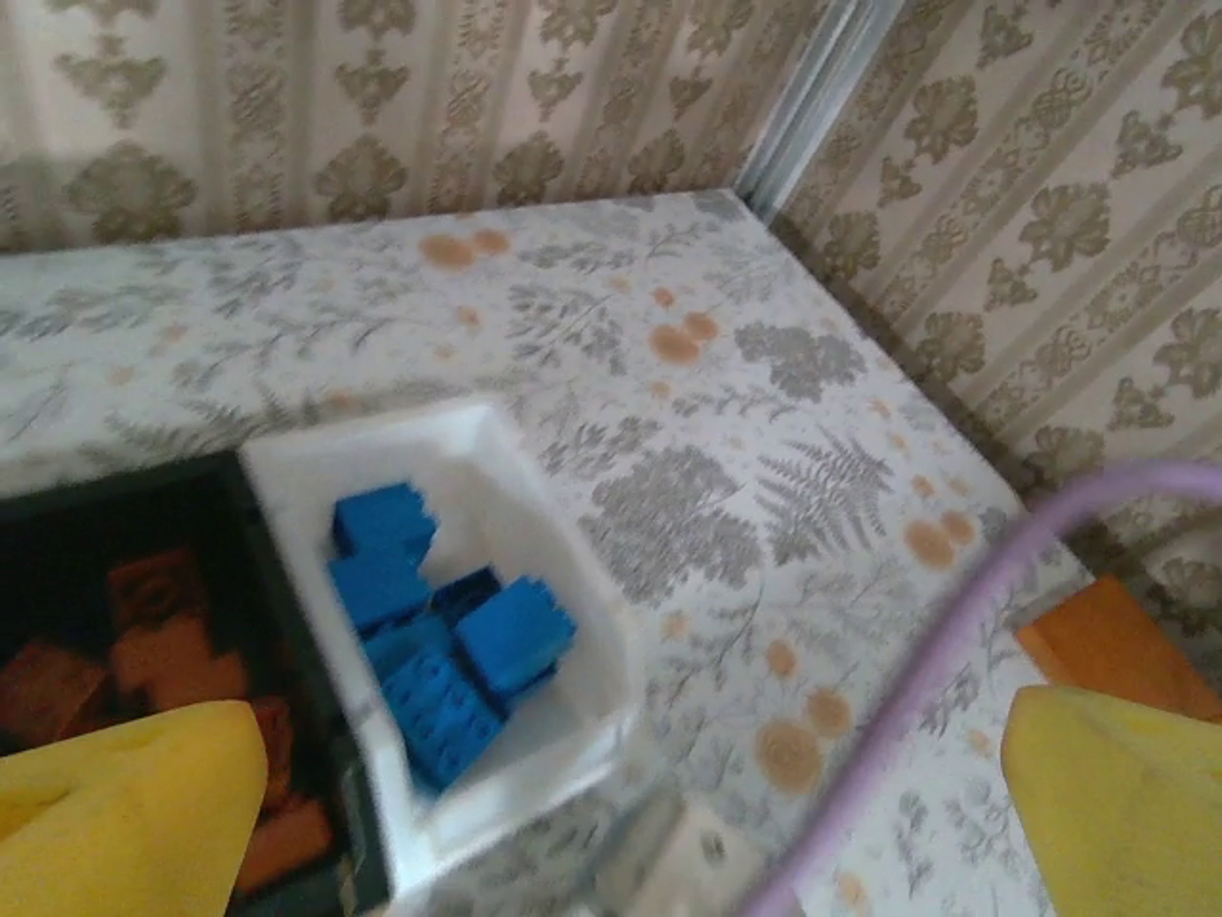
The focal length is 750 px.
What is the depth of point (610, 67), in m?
0.569
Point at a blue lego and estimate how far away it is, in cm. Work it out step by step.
Pixel: (447, 725)
Edges: (399, 667), (473, 762)
Size in pixels = √((473 − 399)² + (762 − 667)²) = 120 px
Actual size ≈ 4.9 cm
Depth = focal length × actual size ÷ size in pixels = 750 × 4.9 ÷ 120 = 30.6 cm
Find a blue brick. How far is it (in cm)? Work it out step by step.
Pixel: (520, 631)
Edges: (474, 666), (558, 607)
Size in pixels = √((558 − 474)² + (666 − 607)²) = 103 px
Actual size ≈ 4.3 cm
Depth = focal length × actual size ÷ size in pixels = 750 × 4.3 ÷ 103 = 31.3 cm
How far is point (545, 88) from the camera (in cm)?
54.9
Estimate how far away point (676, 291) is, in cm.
61.6
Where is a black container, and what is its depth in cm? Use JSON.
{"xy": [65, 535], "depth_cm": 27.4}
